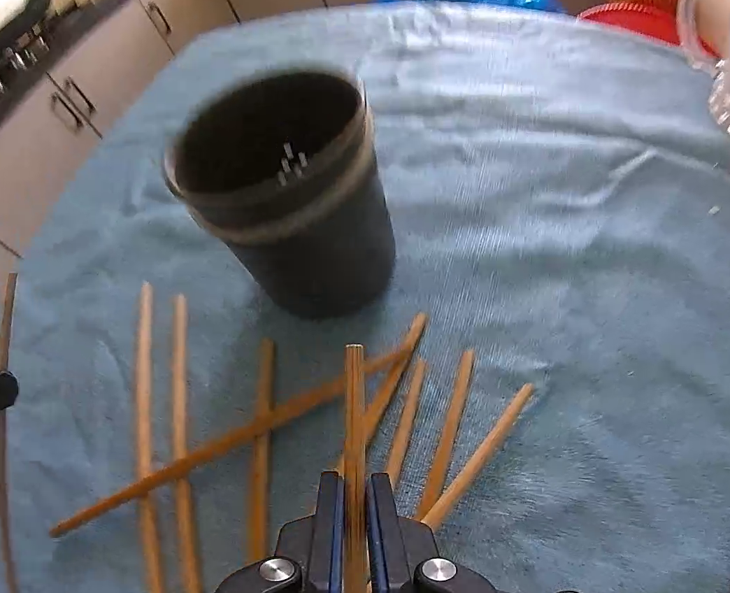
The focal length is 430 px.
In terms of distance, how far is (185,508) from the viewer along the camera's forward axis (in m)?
0.18

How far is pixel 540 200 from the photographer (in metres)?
0.23

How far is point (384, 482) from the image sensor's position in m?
0.11

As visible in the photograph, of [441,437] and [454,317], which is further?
[454,317]

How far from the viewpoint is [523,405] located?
0.17m

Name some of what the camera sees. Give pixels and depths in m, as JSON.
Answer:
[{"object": "dark round holder", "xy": [286, 198], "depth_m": 0.139}]

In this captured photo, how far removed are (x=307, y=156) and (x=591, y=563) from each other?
0.707ft

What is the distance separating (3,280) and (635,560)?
3.730 ft

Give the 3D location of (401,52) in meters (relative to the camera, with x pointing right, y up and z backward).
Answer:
(0.033, 0.218, -0.335)

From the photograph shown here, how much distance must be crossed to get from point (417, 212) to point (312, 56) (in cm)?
23.6

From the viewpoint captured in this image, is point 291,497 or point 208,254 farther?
point 208,254

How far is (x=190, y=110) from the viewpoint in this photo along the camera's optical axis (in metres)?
0.37

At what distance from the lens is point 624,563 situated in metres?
0.13

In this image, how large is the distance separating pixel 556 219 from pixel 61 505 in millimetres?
336

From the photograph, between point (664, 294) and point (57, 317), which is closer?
point (664, 294)

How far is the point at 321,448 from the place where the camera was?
0.596 ft

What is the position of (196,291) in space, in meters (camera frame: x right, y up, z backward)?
(-0.100, 0.006, -0.244)

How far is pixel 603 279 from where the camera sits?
194 mm
